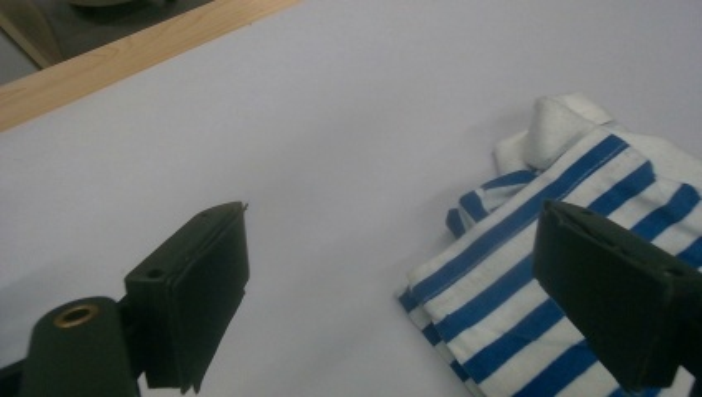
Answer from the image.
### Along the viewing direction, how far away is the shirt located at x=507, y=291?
Roughly 15.5 cm from the viewpoint.

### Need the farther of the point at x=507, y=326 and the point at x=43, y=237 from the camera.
The point at x=43, y=237 lies farther out.

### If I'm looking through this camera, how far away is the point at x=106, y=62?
31.9 cm.

